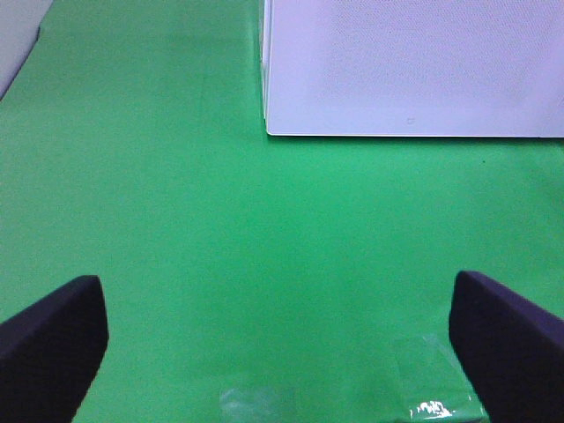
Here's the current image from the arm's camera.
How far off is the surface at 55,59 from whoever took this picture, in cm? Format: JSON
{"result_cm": 66}

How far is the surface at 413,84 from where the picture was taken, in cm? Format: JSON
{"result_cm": 49}

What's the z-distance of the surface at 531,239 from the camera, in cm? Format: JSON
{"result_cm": 46}

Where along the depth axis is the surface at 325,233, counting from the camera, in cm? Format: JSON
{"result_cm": 46}

